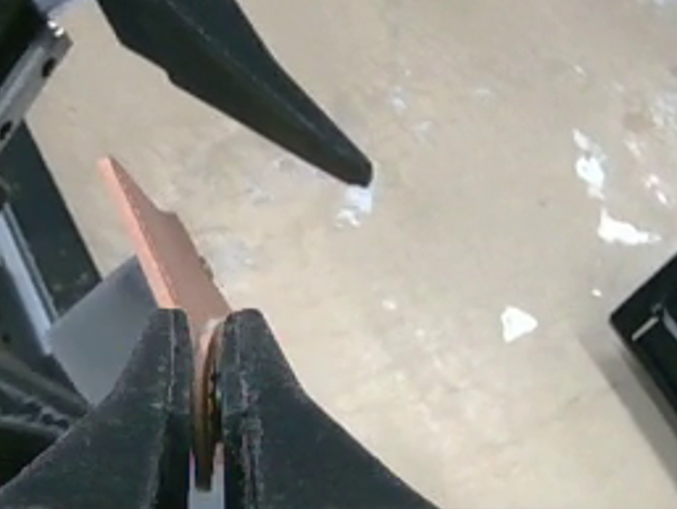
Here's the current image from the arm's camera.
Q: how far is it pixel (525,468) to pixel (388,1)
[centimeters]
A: 28.3
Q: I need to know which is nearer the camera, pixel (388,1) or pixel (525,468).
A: pixel (525,468)
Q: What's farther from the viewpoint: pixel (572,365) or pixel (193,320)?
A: pixel (572,365)
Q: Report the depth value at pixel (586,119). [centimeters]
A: 57.1
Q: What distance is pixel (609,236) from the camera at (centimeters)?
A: 54.5
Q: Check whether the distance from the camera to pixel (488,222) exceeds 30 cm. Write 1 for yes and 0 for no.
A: 1
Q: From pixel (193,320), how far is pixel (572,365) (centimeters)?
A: 40.2
